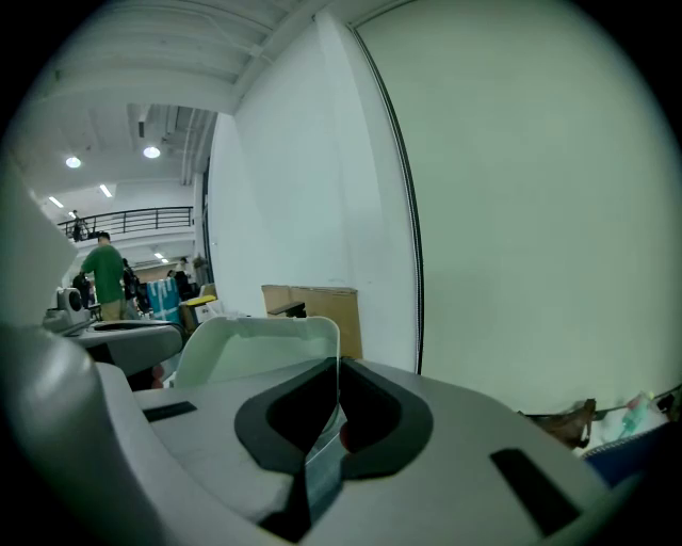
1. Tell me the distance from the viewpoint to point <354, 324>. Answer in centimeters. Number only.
41.7
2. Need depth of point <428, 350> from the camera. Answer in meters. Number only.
0.503
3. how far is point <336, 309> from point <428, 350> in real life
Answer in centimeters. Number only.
37.4
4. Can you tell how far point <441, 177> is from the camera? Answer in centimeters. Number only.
42.3
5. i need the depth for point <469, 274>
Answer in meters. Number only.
0.415
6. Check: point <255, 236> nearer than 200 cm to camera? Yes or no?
yes
